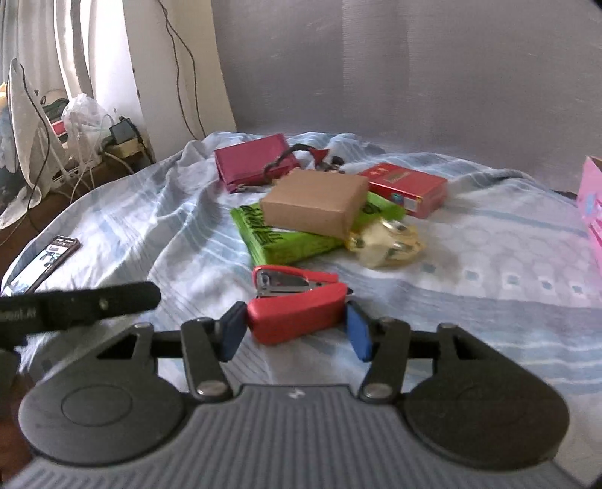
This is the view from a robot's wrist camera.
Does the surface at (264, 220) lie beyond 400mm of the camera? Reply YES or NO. NO
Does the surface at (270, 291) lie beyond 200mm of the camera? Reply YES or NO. NO
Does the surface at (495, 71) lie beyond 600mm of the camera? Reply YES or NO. NO
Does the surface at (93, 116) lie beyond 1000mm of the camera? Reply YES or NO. NO
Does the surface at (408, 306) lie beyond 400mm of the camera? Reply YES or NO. NO
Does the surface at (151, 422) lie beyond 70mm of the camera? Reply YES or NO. NO
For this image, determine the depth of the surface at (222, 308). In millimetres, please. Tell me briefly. From the viewpoint of this photo, the surface at (222, 308) is 180mm away.
